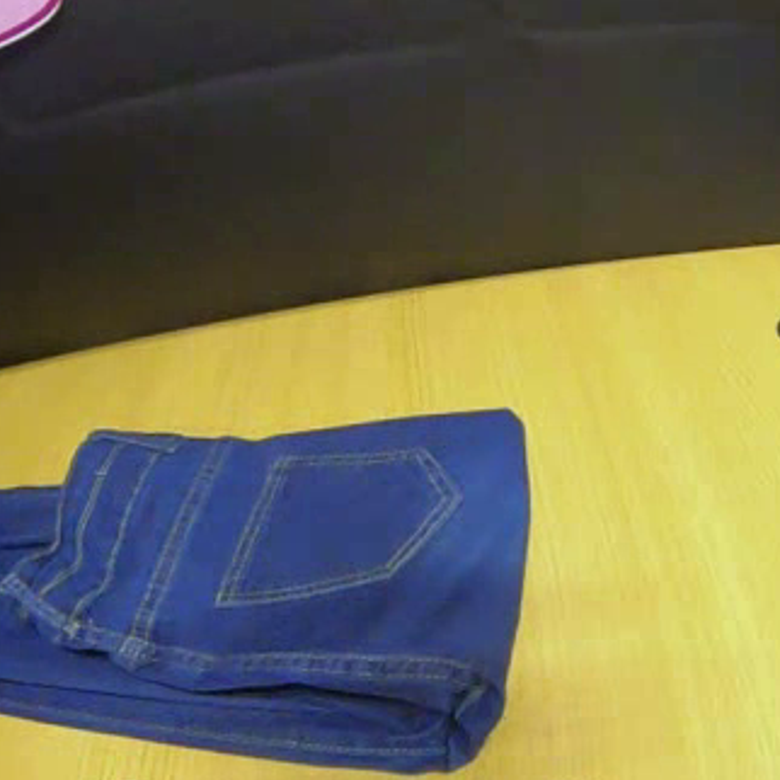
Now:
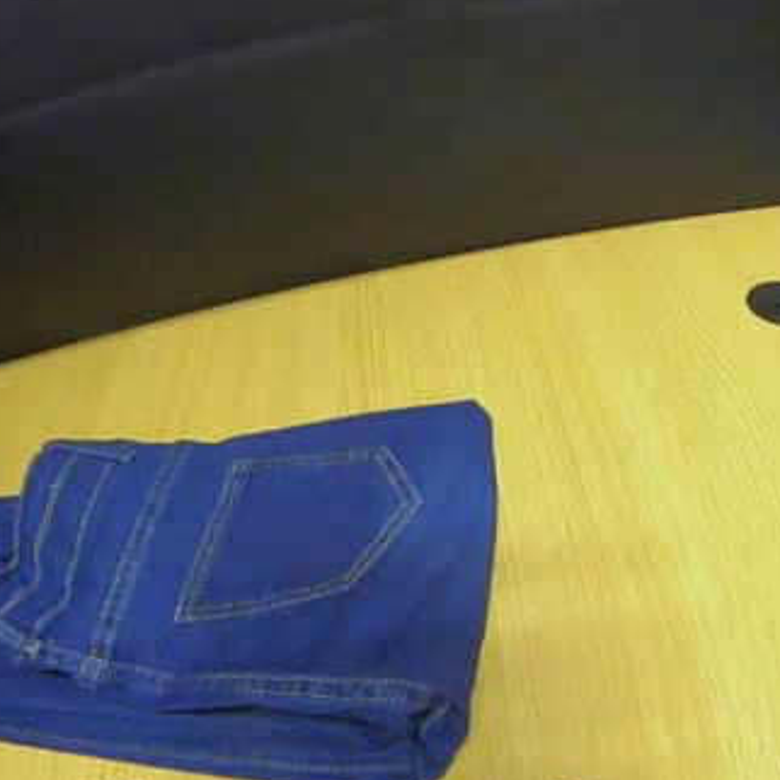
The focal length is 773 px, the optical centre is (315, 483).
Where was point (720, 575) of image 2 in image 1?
[748, 581]
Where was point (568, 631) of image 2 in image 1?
[602, 626]
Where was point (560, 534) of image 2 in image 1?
[596, 536]
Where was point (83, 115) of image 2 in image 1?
[156, 116]
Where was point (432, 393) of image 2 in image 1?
[471, 401]
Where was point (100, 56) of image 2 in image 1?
[180, 60]
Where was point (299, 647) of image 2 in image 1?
[343, 628]
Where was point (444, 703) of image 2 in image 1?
[482, 684]
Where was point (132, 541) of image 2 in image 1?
[175, 528]
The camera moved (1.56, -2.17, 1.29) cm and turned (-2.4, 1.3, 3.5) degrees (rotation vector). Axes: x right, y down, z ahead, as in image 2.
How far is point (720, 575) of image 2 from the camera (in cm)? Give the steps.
Match in image 1: (748, 581)
Lens distortion: too large to triangulate
Depth by eye ≈ 32.7 cm
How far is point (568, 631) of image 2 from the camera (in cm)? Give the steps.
Match in image 1: (602, 626)
Lens distortion: too large to triangulate
Depth by eye ≈ 33.6 cm
